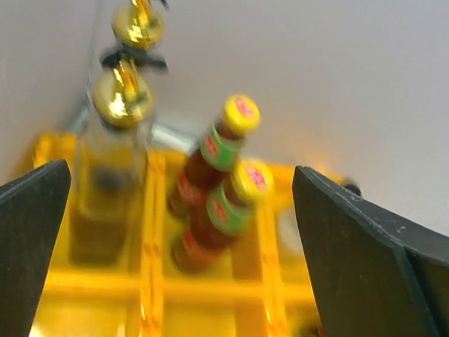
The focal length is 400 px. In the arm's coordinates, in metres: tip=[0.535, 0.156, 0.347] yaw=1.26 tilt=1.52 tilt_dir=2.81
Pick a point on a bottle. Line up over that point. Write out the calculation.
Bottle: pixel (212, 160)
Spot straight below the gripper: (96, 323)
Error right in the image ≈ 0.077 m
Error up in the image ≈ 0.126 m
Image right, in the arm's axes = (cos(yaw), sin(yaw)) = (cos(1.26), sin(1.26)) = (0.306, 0.952)
Image up, in the arm's axes = (-sin(yaw), cos(yaw)) = (-0.952, 0.306)
Move = error right × image right + error up × image up = 0.077 × (0.306, 0.952) + 0.126 × (-0.952, 0.306) = (-0.096, 0.112) m
Target = tip + move = (0.535, 0.156) + (-0.096, 0.112) = (0.439, 0.268) m
Length of the move = √((-0.096)² + 0.112²) = 0.148 m
Lined up to begin with (within 0.02 m)? 0.148 ≥ 0.02, so no
